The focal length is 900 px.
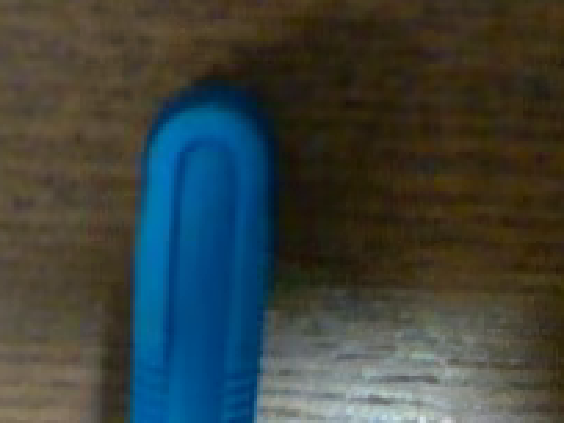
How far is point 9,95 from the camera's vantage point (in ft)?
0.240

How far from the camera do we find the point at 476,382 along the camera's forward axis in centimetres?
8.4

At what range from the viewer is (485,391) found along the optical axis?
0.276 ft

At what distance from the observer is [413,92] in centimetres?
7.4

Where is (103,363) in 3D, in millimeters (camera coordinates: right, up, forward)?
(-17, -14, 82)

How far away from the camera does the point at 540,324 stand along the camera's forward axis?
3.23 inches

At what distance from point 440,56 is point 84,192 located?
0.031 metres

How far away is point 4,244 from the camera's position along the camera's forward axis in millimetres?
78

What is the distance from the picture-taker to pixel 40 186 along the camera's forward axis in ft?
0.249

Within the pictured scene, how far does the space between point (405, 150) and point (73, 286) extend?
0.031 meters

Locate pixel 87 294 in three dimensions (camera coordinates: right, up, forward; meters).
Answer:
(-0.017, -0.007, 0.079)

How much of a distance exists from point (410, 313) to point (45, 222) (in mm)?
33

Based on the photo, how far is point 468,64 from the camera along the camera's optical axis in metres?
0.074

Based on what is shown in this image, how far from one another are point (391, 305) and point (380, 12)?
0.026m

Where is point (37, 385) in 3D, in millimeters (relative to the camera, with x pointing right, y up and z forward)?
(-23, -16, 83)

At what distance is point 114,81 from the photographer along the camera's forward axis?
0.073m
